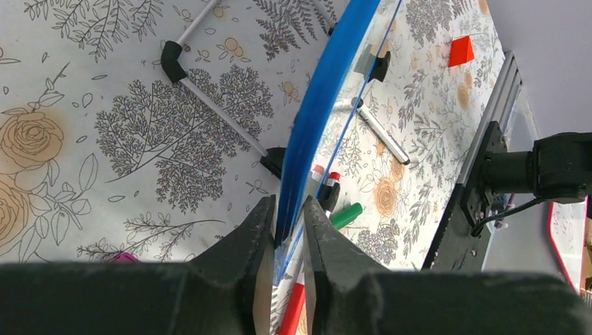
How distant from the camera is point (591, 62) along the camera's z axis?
0.659 metres

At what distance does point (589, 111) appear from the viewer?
0.722 meters

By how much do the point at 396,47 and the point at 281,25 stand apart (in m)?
0.179

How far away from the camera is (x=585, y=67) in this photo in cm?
67.0

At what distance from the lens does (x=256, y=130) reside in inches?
10.63

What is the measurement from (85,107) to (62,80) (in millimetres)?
17

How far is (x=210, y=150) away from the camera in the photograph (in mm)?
242

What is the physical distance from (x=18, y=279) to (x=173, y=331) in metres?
0.016

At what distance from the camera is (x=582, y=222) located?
0.986m

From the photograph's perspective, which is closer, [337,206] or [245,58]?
[245,58]

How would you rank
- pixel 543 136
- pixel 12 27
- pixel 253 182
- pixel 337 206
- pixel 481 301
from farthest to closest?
1. pixel 543 136
2. pixel 337 206
3. pixel 253 182
4. pixel 12 27
5. pixel 481 301

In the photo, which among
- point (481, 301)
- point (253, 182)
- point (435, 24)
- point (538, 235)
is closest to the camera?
point (481, 301)

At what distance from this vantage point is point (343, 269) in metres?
0.076

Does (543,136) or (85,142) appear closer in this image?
(85,142)

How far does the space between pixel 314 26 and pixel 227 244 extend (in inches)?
10.80

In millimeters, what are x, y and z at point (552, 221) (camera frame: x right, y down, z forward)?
(569, 121, 785)

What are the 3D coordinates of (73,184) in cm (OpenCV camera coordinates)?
(-11.8, 0.9, 18.6)

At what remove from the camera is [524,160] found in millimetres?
504

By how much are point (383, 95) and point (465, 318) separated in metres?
0.378

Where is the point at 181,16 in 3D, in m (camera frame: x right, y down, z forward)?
(-0.077, -0.102, 0.234)

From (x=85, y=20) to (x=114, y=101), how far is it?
4.7 cm

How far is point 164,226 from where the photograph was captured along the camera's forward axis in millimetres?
217

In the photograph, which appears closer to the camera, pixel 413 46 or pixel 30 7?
pixel 30 7
